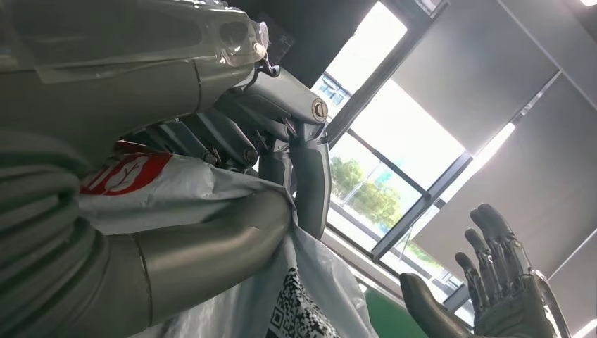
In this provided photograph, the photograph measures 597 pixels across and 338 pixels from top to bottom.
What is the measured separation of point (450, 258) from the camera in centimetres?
318.8

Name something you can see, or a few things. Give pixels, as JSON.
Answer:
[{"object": "package", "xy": [212, 204]}]

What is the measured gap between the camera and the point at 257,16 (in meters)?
0.350
